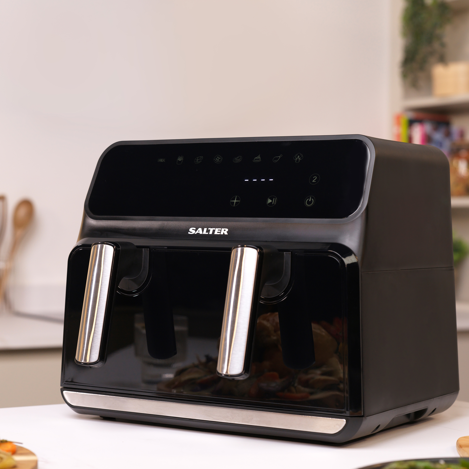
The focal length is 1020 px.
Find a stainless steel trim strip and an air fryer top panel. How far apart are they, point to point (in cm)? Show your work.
Stainless steel trim strip: at (206, 412), depth ≈ 117.1 cm
Air fryer top panel: at (232, 180), depth ≈ 121.9 cm
Offset across the image ≈ 26.9 cm
Depth offset = 121.9 − 117.1 = 4.8 cm
Straight-line distance = √(offset across the image² + depth offset²) = √(26.9² + 4.8²) = 27.3 cm
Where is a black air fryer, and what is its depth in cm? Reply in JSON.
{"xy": [264, 287], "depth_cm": 114.6}
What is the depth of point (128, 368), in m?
1.219
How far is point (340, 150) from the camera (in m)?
1.162
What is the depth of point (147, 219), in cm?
124.2
